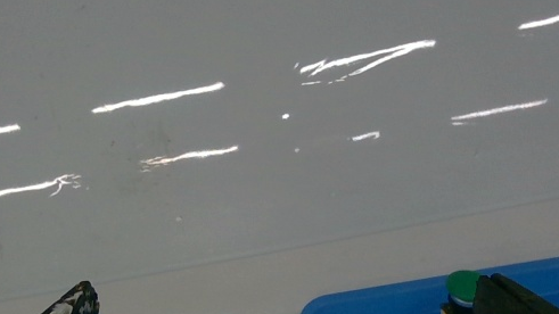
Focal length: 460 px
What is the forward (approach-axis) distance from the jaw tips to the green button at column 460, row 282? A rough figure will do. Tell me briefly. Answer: About 244 millimetres, forward only.
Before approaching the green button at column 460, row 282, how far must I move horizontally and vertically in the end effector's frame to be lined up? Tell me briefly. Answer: Move 189 millimetres to the right and 222 millimetres down.
